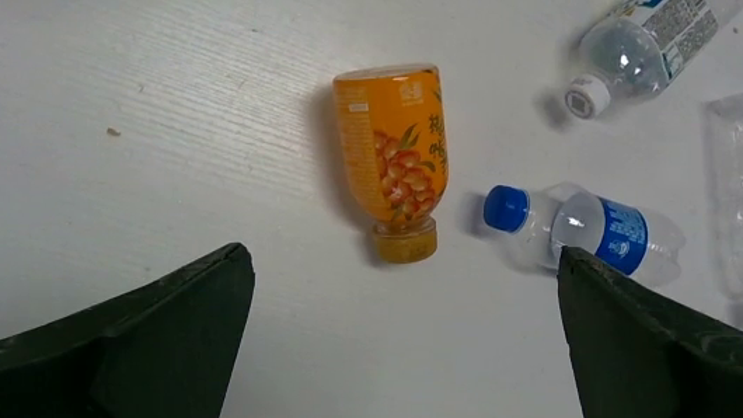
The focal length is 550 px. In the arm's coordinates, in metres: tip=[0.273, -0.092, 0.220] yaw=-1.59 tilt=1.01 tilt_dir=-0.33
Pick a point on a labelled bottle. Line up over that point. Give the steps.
Labelled bottle: pixel (631, 56)
Where the gripper would land: (264, 239)
Gap right in the image ≈ 0.241 m
Gap up in the image ≈ 0.130 m
Image right, in the arm's axes = (cos(yaw), sin(yaw)) = (cos(-1.59), sin(-1.59)) = (-0.019, -1.000)
Image up, in the arm's axes = (-sin(yaw), cos(yaw)) = (1.000, -0.019)
Move = gap right × image right + gap up × image up = 0.241 × (-0.019, -1.000) + 0.130 × (1.000, -0.019) = (0.125, -0.243) m
Target = tip + move = (0.273, -0.092) + (0.125, -0.243) = (0.398, -0.335) m
Length of the move = √(0.125² + (-0.243)²) = 0.273 m
Lined up to begin with (within 0.02 m)? 0.273 ≥ 0.02, so no
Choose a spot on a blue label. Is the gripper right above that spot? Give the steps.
Blue label: pixel (624, 240)
Where the gripper would land: (264, 239)
Gap right in the image ≈ 0.230 m
Gap up in the image ≈ -0.001 m
Image right, in the arm's axes = (cos(yaw), sin(yaw)) = (cos(-1.59), sin(-1.59)) = (-0.019, -1.000)
Image up, in the arm's axes = (-sin(yaw), cos(yaw)) = (1.000, -0.019)
Move = gap right × image right + gap up × image up = 0.230 × (-0.019, -1.000) + (-0.001) × (1.000, -0.019) = (-0.005, -0.230) m
Target = tip + move = (0.273, -0.092) + (-0.005, -0.230) = (0.268, -0.322) m
Length of the move = √((-0.005)² + (-0.230)²) = 0.230 m
Lined up (within 0.02 m)? 0.230 ≥ 0.02, so no
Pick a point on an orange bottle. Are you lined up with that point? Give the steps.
Orange bottle: pixel (391, 121)
Where the gripper would land: (264, 239)
Gap right in the image ≈ 0.056 m
Gap up in the image ≈ 0.067 m
Image right, in the arm's axes = (cos(yaw), sin(yaw)) = (cos(-1.59), sin(-1.59)) = (-0.019, -1.000)
Image up, in the arm's axes = (-sin(yaw), cos(yaw)) = (1.000, -0.019)
Move = gap right × image right + gap up × image up = 0.056 × (-0.019, -1.000) + 0.067 × (1.000, -0.019) = (0.066, -0.057) m
Target = tip + move = (0.273, -0.092) + (0.066, -0.057) = (0.339, -0.149) m
Length of the move = √(0.066² + (-0.057)²) = 0.087 m
Lined up (within 0.02 m)? 0.087 ≥ 0.02, so no
